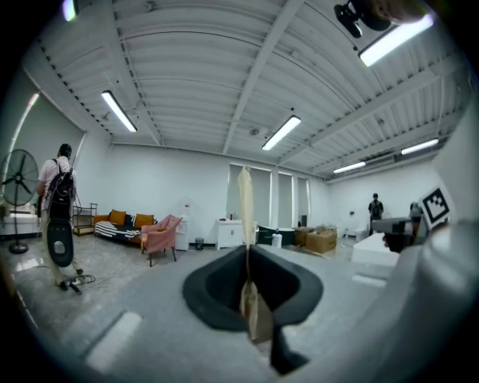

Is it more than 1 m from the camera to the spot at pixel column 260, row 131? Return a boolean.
true
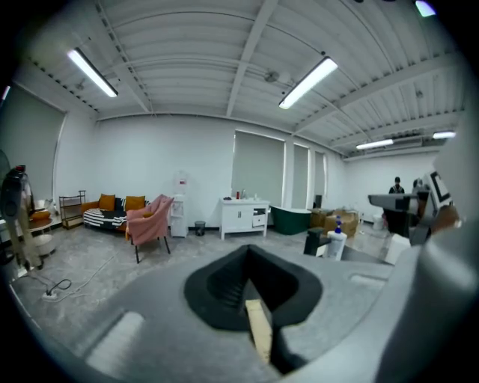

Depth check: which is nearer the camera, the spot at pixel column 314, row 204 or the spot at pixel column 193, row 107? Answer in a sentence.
Between the spot at pixel column 314, row 204 and the spot at pixel column 193, row 107, the one closer to the camera is the spot at pixel column 193, row 107.
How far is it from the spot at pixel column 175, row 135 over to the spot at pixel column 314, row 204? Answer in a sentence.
The real-world distance between the spot at pixel column 175, row 135 and the spot at pixel column 314, row 204 is approximately 4.22 m.
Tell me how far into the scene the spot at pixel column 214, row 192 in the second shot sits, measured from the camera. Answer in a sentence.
The range from the camera to the spot at pixel column 214, row 192 in the second shot is 2.45 m.
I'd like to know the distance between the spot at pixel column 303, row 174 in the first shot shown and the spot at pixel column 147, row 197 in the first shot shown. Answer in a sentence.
The Euclidean distance from the spot at pixel column 303, row 174 in the first shot shown to the spot at pixel column 147, row 197 in the first shot shown measures 5.28 m.
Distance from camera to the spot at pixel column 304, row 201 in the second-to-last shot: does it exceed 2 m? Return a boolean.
true
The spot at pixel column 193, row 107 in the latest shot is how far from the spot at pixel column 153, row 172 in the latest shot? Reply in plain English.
Straight-line distance, the spot at pixel column 153, row 172 in the latest shot to the spot at pixel column 193, row 107 in the latest shot: 1.68 m.
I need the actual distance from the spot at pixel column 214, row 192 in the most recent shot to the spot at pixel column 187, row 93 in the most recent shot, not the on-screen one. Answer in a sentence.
The estimated distance from the spot at pixel column 187, row 93 in the most recent shot to the spot at pixel column 214, row 192 in the most recent shot is 2.10 m.
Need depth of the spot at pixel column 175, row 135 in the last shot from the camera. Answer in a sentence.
The estimated depth of the spot at pixel column 175, row 135 in the last shot from the camera is 2.14 m.
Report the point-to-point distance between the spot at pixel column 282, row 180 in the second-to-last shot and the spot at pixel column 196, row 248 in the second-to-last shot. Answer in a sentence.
The segment joining the spot at pixel column 282, row 180 in the second-to-last shot and the spot at pixel column 196, row 248 in the second-to-last shot has a length of 3.44 m.
